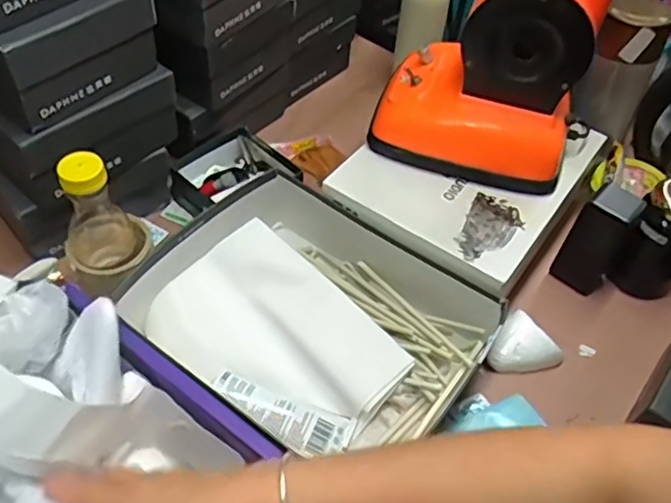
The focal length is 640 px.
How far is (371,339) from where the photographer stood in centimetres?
65.2

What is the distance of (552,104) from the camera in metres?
0.68

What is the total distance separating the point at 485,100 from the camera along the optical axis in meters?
0.69

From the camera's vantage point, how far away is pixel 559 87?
2.165 feet

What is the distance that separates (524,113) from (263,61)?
0.34 meters

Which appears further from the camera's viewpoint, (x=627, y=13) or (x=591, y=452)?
(x=627, y=13)

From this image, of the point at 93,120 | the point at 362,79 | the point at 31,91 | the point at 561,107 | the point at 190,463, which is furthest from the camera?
the point at 362,79

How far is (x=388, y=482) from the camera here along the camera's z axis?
1.204 ft

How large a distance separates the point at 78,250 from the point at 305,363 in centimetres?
25.6

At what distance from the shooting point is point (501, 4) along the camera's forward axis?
621 millimetres

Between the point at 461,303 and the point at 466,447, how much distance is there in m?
0.33

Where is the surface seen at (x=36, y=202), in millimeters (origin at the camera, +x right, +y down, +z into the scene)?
(-315, -52, 674)

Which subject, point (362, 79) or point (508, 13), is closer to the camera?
point (508, 13)

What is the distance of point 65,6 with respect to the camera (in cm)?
58.0

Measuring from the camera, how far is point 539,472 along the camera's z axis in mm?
343

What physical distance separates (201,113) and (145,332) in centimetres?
28.5

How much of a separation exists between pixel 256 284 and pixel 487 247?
24.2cm

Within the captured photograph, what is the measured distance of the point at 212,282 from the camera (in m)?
0.67

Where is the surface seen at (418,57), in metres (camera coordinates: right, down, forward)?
(0.098, -0.228, 0.752)

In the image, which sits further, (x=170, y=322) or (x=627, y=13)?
(x=627, y=13)

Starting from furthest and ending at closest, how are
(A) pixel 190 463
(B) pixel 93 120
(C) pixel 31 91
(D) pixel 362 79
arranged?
(D) pixel 362 79, (B) pixel 93 120, (C) pixel 31 91, (A) pixel 190 463

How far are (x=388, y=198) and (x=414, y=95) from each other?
12.8 cm

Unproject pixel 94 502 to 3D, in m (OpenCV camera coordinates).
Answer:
(-0.156, 0.162, 0.413)
